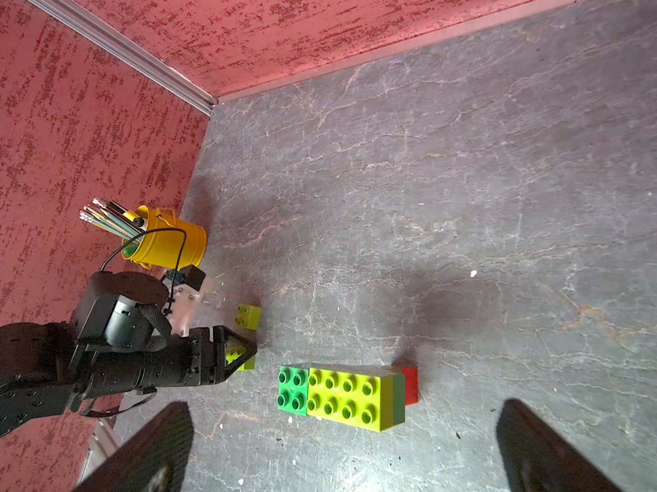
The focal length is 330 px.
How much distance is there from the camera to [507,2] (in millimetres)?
374

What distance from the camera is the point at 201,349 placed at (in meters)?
0.415

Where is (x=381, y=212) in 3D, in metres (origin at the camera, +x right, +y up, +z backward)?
(0.069, 0.041, -0.420)

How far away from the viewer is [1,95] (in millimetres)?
586

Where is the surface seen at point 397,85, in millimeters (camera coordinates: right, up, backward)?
(98, 210, -451)

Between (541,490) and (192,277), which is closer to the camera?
(541,490)

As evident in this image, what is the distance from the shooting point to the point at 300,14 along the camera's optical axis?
488 mm

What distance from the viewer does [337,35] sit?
0.510 m

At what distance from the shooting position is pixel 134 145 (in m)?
0.747

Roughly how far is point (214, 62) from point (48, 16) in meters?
0.296

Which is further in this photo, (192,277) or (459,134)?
(192,277)

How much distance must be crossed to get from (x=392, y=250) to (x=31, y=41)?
74.0cm

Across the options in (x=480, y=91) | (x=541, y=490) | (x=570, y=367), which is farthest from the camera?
(x=480, y=91)

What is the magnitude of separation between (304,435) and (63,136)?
27.08 inches

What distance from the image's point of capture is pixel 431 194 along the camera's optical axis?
381 mm

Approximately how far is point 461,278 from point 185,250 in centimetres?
50.2

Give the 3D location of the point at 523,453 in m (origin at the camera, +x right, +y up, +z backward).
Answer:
(0.050, -0.050, -0.084)

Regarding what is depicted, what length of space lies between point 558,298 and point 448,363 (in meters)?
0.113

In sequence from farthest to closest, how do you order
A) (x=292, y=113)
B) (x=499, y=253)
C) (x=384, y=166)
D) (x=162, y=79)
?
(x=162, y=79) > (x=292, y=113) > (x=384, y=166) > (x=499, y=253)

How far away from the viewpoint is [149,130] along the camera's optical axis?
76.7 cm

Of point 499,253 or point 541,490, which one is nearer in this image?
point 541,490

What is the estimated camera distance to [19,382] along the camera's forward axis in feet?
0.973

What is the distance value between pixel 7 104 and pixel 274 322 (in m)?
0.603
